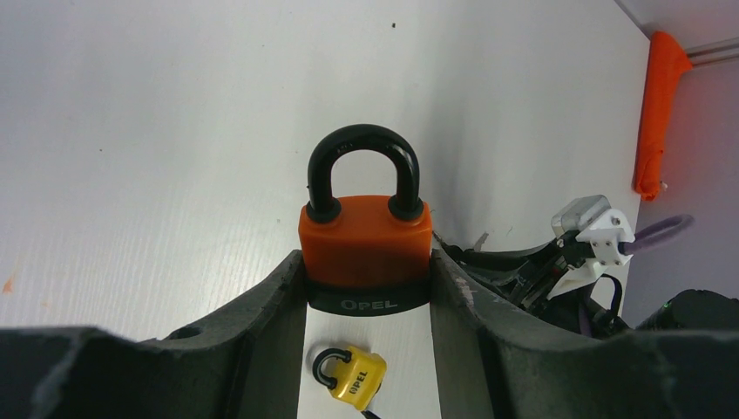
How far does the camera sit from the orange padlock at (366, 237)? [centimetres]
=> The depth is 12.0 centimetres.
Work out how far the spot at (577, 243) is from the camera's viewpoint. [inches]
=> 10.4 inches, roughly.
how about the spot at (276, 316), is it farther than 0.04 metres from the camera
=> yes
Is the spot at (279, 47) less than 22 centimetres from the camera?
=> no
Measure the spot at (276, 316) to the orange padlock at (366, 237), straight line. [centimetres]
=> That's roughly 4.1 centimetres.
